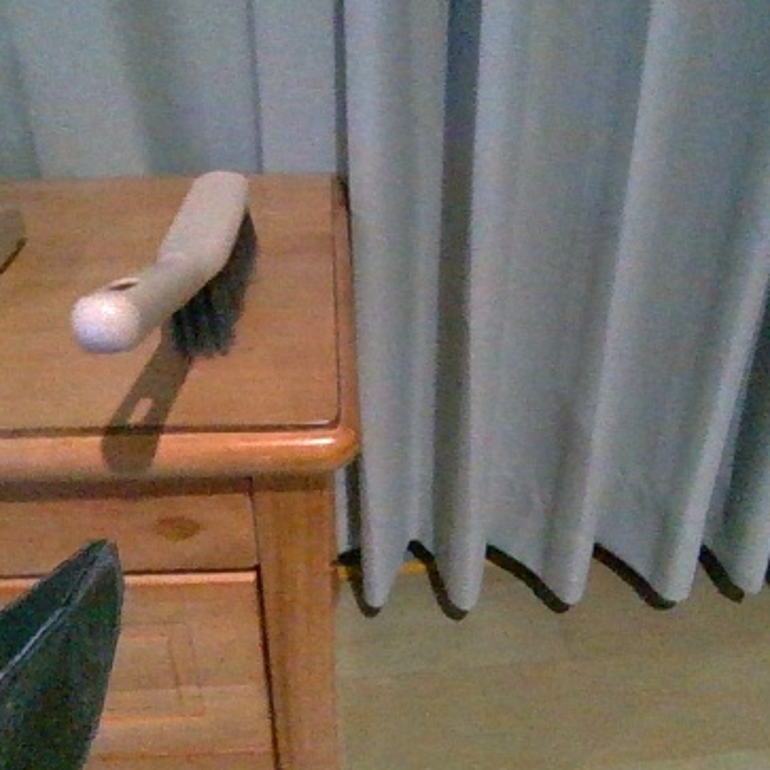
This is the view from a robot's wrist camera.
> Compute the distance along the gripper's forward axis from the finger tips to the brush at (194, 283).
32 cm
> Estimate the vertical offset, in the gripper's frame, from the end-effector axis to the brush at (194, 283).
down 10 cm
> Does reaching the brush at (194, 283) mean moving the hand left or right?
left
